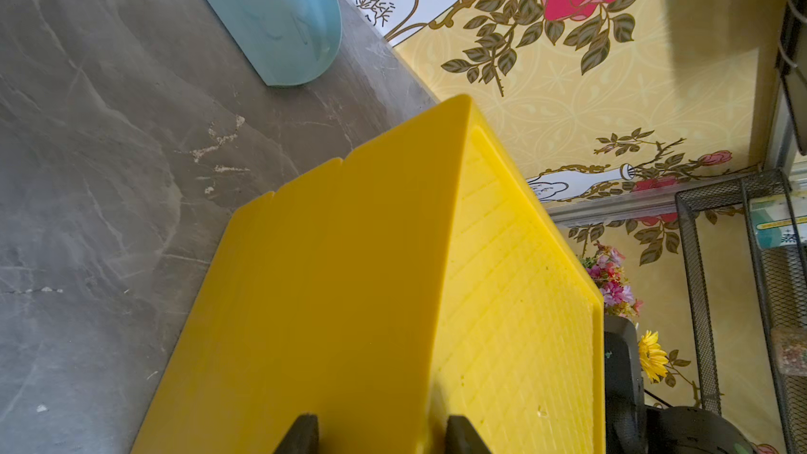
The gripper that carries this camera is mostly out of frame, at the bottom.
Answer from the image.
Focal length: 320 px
1. how far in front of the tool tip is the blue dustpan, along the approach
In cm, please. Leave out the unit.
32
2. Looking at this frame, should the TCP go left to align with the blue dustpan?
Yep.
3. As seen by the hand camera, should the hand move up or down to line up on the blue dustpan?
up
